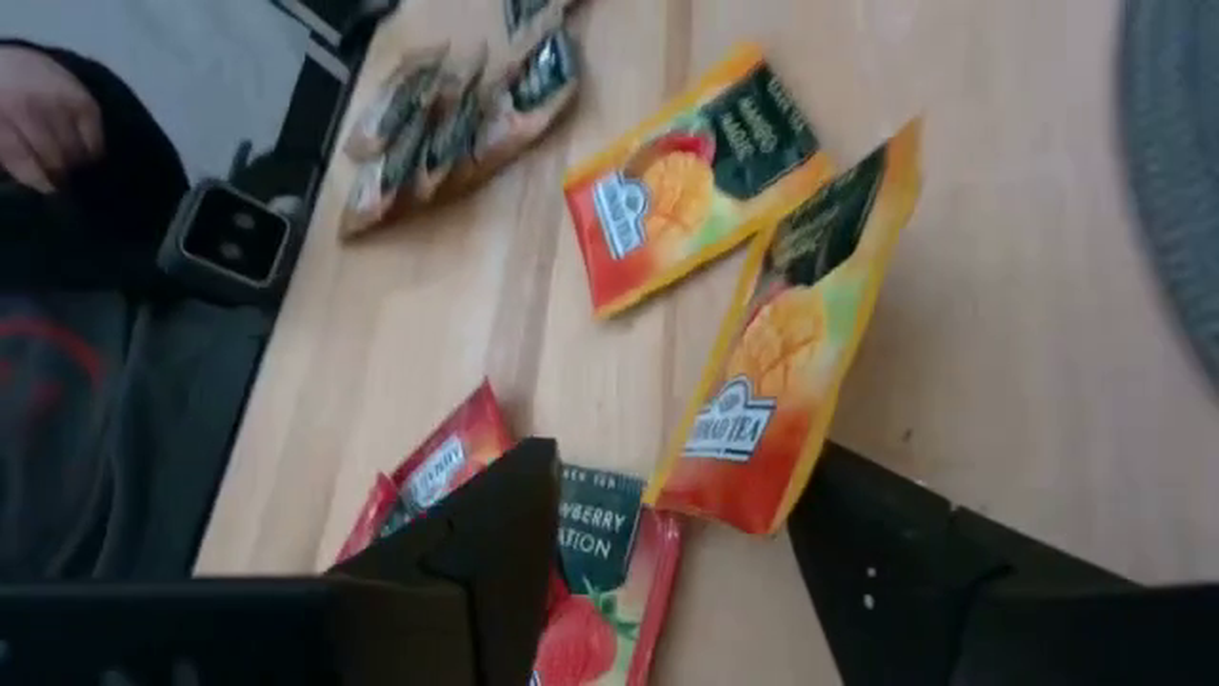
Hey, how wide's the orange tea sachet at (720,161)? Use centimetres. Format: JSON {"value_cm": 7.3}
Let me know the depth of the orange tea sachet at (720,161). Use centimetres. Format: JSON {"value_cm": 17.5}
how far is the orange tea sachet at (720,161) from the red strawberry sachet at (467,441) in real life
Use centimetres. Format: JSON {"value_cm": 10.9}
